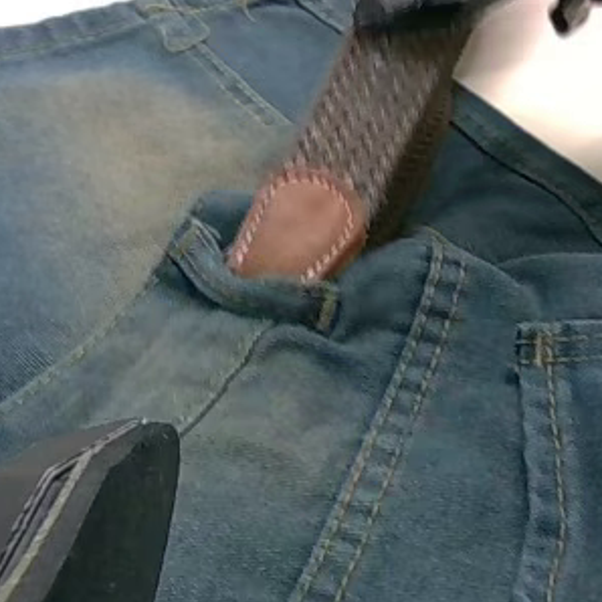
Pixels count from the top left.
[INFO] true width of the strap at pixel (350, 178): 0.04 m
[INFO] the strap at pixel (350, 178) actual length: 0.09 m
